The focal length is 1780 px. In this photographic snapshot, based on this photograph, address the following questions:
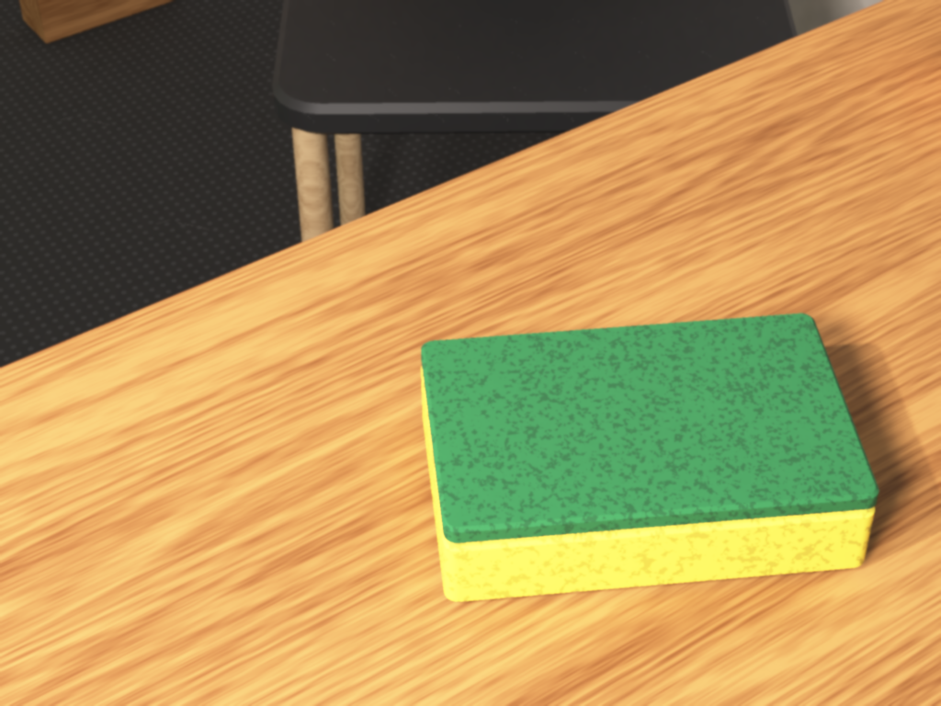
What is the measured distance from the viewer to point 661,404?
0.473 meters

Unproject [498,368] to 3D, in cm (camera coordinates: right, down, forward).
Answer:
(0.8, 0.4, 48.4)

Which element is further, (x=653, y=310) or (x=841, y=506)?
(x=653, y=310)

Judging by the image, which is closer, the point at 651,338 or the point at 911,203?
the point at 651,338

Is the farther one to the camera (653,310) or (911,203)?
(911,203)

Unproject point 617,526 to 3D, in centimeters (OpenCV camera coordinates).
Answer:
(3.7, 4.3, 44.5)

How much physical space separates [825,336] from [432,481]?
136 mm

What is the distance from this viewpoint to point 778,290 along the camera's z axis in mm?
553

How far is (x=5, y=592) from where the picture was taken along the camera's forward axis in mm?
464

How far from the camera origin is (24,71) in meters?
2.299

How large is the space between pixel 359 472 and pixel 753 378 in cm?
11.2

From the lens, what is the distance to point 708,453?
1.506ft

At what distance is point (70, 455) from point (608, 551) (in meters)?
0.158

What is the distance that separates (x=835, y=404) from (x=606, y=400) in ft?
0.200

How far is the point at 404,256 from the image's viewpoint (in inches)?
22.31

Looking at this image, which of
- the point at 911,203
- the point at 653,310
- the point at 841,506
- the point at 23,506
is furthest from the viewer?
the point at 911,203

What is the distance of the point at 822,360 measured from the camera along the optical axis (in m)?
0.485

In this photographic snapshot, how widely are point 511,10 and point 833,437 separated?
1.111 metres

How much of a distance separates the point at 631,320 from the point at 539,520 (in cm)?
11.8

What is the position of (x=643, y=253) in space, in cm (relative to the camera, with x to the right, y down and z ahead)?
(5.5, -3.2, 56.7)

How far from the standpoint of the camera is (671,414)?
47.0 centimetres

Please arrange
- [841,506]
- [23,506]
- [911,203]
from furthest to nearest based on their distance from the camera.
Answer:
[911,203]
[23,506]
[841,506]

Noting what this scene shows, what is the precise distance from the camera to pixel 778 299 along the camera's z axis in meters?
0.550
